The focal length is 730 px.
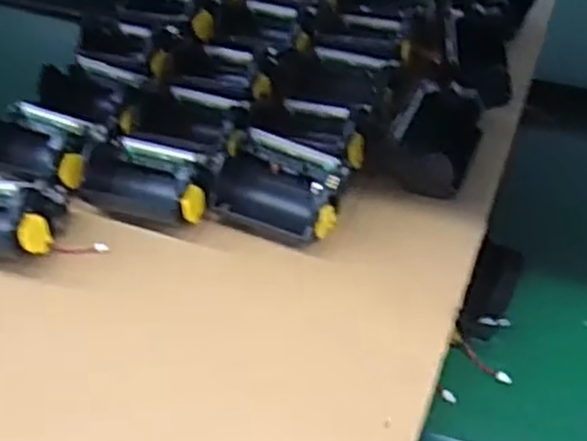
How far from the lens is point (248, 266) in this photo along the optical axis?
0.41 m

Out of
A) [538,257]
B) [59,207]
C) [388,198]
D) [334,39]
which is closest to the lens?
[59,207]

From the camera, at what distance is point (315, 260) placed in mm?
418

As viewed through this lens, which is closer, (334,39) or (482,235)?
(482,235)

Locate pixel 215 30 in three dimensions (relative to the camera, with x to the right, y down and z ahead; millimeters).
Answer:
(-57, -139, 524)

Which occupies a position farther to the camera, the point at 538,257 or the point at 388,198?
the point at 538,257

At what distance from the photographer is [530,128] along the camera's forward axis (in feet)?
1.94

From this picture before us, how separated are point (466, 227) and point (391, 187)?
52mm

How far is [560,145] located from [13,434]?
1.507 ft

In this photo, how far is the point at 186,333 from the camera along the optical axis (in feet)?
1.26

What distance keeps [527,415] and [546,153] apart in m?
0.25

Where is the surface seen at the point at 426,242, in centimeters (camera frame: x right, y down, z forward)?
(7.8, 1.2, 42.8)

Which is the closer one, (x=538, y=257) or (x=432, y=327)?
(x=432, y=327)

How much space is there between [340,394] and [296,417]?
25 millimetres

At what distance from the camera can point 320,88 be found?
519 millimetres

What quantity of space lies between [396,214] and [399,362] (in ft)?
0.33

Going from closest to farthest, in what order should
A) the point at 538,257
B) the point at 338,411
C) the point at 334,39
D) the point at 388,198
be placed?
the point at 338,411
the point at 388,198
the point at 334,39
the point at 538,257

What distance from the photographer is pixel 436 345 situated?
1.261 feet

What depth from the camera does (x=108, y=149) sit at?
0.44 m

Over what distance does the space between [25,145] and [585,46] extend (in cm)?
62.7

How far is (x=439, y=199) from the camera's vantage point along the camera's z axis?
0.45 m

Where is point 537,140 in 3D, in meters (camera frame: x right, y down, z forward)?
(0.199, -0.066, 0.595)

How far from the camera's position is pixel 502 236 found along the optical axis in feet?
1.99
